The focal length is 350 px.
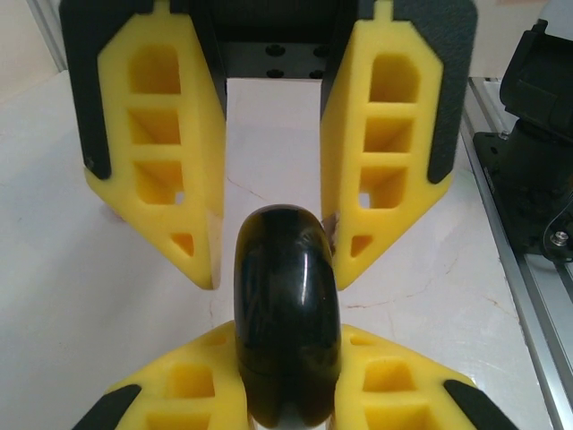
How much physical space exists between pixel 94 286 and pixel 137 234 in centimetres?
6.2

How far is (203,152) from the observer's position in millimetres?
80

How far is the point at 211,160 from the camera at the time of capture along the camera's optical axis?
9.1 cm

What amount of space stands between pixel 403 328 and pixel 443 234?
0.365 feet

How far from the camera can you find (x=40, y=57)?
66.8cm

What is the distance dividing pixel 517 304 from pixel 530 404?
2.99 inches

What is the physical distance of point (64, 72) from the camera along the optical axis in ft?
2.19

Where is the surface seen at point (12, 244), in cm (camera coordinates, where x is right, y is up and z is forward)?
(-25.9, -2.8, 32.8)

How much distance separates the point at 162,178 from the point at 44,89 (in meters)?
0.69

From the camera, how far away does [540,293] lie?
27.2 cm

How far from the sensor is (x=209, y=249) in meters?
0.08

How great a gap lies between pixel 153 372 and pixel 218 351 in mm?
13

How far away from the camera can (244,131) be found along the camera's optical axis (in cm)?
47.6

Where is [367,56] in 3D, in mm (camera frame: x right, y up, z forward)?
(17, 33, 72)

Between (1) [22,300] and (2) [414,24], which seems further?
(1) [22,300]

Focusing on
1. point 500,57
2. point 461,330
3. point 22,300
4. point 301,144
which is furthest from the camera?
point 500,57

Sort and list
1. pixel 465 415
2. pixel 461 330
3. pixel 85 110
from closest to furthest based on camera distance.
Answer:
pixel 465 415 < pixel 85 110 < pixel 461 330

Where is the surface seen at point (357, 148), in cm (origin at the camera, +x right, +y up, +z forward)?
(1.5, 1.4, 7.7)

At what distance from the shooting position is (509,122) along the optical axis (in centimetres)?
47.4

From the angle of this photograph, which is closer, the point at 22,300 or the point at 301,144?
the point at 22,300

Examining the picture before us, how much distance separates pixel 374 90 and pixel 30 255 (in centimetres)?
35.0

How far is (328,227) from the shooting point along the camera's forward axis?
0.09 metres
